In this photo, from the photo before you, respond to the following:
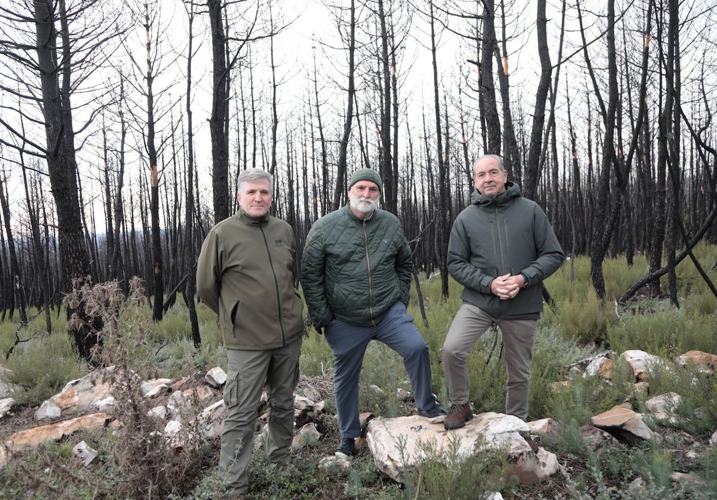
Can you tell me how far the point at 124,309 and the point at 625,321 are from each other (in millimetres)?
5889

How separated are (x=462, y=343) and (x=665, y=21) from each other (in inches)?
289

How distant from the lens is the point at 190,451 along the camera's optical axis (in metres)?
3.09

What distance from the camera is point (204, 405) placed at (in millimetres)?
4305

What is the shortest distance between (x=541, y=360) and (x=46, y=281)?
1048 centimetres

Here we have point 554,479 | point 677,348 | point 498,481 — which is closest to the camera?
point 498,481

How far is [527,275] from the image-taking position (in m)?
3.02

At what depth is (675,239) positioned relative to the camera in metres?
6.68

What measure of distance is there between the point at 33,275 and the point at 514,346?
61.9 ft

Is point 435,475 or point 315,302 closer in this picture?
point 435,475

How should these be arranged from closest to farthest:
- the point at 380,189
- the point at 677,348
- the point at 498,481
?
the point at 498,481 < the point at 380,189 < the point at 677,348

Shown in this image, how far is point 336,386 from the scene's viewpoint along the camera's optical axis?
10.5 feet

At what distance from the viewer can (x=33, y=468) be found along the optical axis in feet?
9.67

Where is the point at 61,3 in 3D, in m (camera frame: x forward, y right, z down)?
(6.26, -4.11, -3.42)

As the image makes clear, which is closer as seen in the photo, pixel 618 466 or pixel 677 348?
pixel 618 466

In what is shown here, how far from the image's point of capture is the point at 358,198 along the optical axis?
312 cm

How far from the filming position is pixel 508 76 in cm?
641

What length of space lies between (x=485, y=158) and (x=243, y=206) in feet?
5.68

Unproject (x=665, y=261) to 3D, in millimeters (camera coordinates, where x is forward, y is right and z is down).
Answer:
(10438, 7102, 262)

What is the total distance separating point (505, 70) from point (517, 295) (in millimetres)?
3976

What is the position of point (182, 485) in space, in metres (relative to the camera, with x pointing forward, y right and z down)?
(2.88, -1.12, 1.50)

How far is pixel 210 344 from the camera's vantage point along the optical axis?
25.4 ft

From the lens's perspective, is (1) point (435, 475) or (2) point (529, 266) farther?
(2) point (529, 266)
